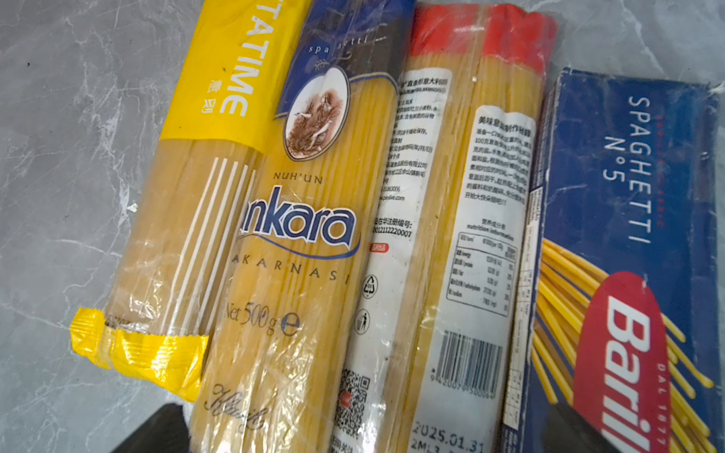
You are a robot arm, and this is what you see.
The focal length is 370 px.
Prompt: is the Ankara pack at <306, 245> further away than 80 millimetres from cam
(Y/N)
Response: Y.

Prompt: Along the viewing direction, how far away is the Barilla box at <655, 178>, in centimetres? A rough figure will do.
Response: Close to 15 centimetres.

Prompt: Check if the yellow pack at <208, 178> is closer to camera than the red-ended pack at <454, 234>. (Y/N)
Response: N.

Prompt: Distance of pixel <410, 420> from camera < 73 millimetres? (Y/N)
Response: N.

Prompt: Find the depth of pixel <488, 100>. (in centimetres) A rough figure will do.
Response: It's 19 centimetres away.

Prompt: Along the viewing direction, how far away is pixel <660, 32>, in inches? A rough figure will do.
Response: Looks like 8 inches.

